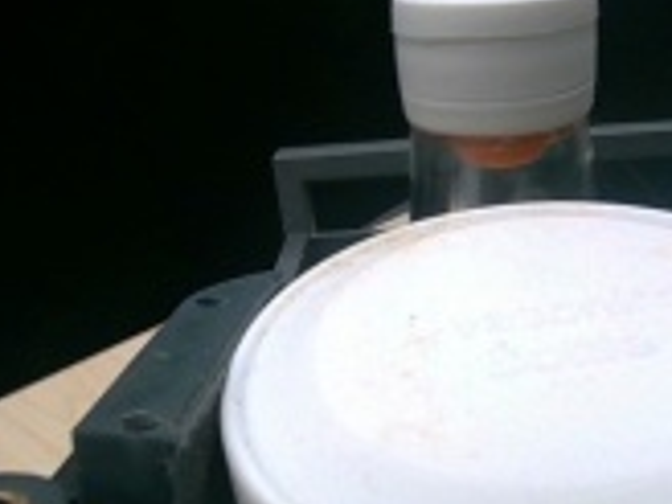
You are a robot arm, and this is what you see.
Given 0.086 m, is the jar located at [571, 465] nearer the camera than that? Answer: yes
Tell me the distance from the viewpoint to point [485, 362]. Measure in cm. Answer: roughly 7.6 cm
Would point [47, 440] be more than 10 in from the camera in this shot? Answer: yes
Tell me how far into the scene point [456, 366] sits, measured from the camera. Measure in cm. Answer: roughly 7.6 cm
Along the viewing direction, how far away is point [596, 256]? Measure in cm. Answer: roughly 9.0 cm
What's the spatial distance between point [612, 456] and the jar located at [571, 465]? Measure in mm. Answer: roughly 3 mm
